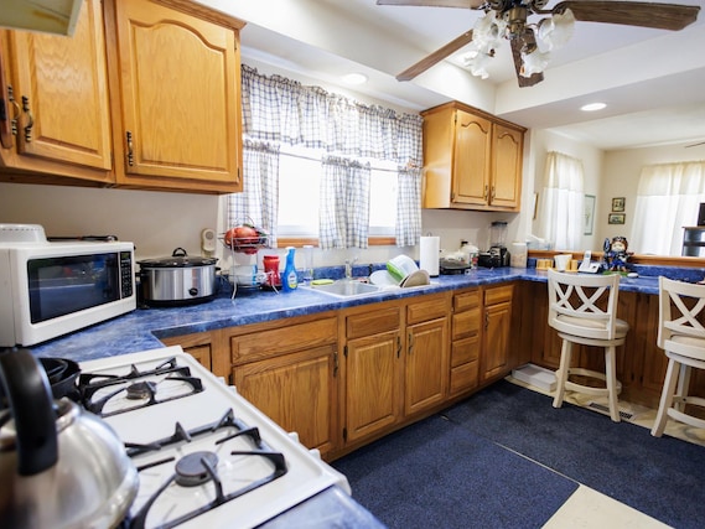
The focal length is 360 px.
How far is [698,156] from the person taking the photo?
4.85 m

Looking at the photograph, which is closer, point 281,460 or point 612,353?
point 281,460

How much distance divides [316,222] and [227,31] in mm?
1161

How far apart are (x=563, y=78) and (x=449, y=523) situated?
2.86 m

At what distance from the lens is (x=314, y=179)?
2404 millimetres

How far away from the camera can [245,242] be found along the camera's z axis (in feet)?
6.23

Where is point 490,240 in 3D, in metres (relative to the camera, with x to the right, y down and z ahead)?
(1.40, -0.24, 3.69)

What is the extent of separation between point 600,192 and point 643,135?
106 centimetres

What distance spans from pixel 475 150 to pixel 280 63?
1.64 metres

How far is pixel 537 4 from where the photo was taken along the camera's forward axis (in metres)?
1.33

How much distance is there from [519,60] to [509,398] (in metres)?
2.20

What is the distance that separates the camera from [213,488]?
0.51 m

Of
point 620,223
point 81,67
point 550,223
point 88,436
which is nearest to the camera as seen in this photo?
point 88,436

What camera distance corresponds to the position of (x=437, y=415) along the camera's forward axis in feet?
7.89

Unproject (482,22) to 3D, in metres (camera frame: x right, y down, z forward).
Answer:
(0.49, -0.90, 1.35)

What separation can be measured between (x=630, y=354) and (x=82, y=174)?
340 cm

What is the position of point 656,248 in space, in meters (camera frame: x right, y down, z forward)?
(4.25, -0.23, 5.11)

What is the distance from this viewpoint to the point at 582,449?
203 cm

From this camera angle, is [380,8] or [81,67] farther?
[380,8]

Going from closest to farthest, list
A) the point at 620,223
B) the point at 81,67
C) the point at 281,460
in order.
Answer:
1. the point at 281,460
2. the point at 81,67
3. the point at 620,223

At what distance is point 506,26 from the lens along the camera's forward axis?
136cm

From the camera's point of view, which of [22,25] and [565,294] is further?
[565,294]

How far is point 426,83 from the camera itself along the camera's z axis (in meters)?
2.45
